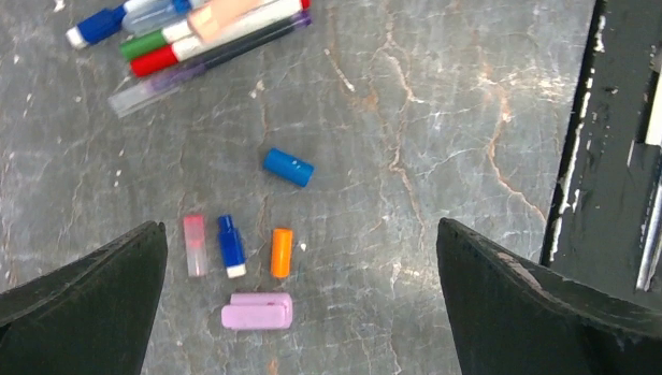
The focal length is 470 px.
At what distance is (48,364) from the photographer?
0.080 meters

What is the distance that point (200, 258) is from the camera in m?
0.300

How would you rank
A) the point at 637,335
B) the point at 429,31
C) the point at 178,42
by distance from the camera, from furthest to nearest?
1. the point at 429,31
2. the point at 178,42
3. the point at 637,335

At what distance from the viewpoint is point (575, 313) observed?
0.080 meters

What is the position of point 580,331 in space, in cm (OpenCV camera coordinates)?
(3.8, 2.2, 7.4)

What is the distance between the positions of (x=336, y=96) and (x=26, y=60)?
0.677 ft

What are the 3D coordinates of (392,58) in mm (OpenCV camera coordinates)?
(40, -86, 308)

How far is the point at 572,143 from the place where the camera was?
322 millimetres

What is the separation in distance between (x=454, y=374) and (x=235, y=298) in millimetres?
158

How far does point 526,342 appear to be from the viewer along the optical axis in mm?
92

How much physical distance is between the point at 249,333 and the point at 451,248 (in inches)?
8.49

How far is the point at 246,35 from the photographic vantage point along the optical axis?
0.966 ft

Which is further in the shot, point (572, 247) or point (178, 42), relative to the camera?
point (572, 247)

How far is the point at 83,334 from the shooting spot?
0.092 meters

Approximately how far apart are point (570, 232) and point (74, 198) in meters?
0.334

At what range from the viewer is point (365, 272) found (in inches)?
12.47

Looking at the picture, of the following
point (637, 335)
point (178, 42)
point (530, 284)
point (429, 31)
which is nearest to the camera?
point (637, 335)

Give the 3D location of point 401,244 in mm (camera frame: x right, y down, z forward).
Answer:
(47, 38, 317)

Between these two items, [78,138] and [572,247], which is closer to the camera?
[78,138]

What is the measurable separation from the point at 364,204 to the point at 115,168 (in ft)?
0.550

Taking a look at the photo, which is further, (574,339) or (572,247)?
(572,247)

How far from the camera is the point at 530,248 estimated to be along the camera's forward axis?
32.4cm

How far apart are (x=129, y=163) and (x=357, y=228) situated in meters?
0.158
